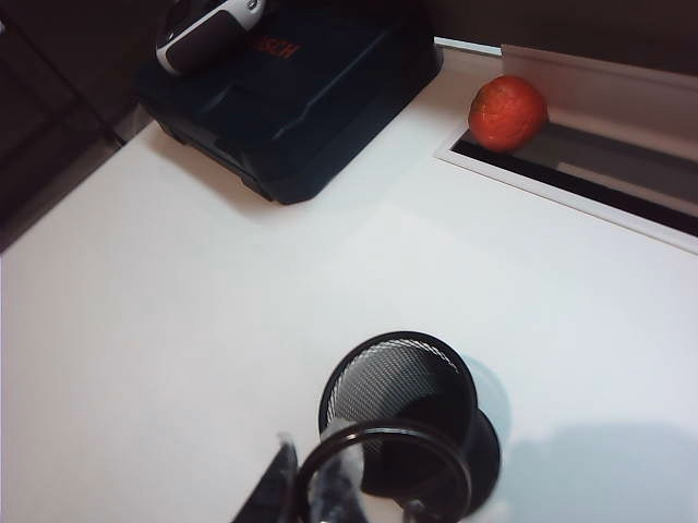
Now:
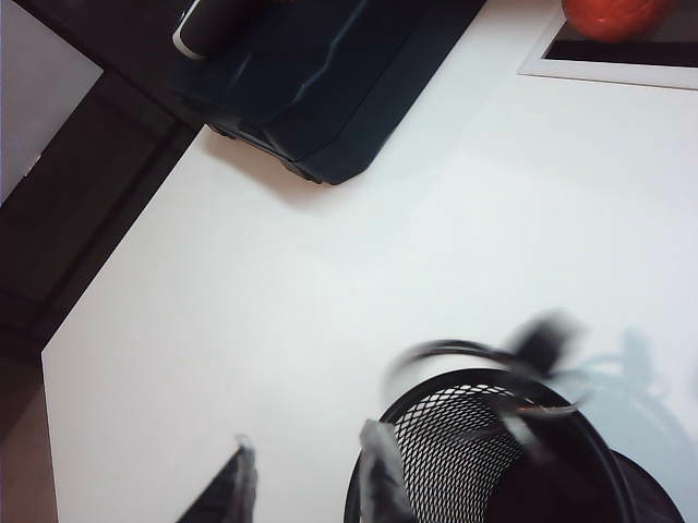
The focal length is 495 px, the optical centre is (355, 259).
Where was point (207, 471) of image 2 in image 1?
[148, 417]
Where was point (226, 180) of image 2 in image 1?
[173, 179]
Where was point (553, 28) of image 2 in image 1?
[459, 132]
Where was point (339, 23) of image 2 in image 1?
[315, 89]
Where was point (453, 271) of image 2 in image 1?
[373, 284]
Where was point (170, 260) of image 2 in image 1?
[107, 240]
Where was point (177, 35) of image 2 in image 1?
[163, 50]
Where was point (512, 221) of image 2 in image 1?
[417, 256]
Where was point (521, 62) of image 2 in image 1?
[436, 149]
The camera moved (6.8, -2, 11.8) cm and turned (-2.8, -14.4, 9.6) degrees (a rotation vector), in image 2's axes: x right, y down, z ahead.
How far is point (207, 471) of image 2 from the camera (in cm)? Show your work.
Same point in image 1: (148, 417)
Lens distortion: small
Without the rotation = (148, 417) rotated by (2.8, 14.4, -9.6) degrees = (309, 402)
Disparity in x = 309 − 207 = 102 px
Pixels from centre = 309 − 355 = -46 px
Depth = (focal length × move right − pixels from centre × move ahead) / disparity = (495 × 6.8 − (-46) × 11.8) / 102 = (3366 − (-542.8)) / 102 = 3908.8 / 102 = 38.3 cm
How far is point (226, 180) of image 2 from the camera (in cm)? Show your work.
Same point in image 1: (173, 179)
Lens distortion: small
Without the rotation = (173, 179) rotated by (2.8, 14.4, -9.6) degrees = (292, 179)
Disparity in x = 292 − 226 = 66 px
Pixels from centre = 292 − 355 = -63 px
Depth = (focal length × move right − pixels from centre × move ahead) / disparity = (495 × 6.8 − (-63) × 11.8) / 66 = (3366 − (-743.4)) / 66 = 4109.4 / 66 = 62.3 cm
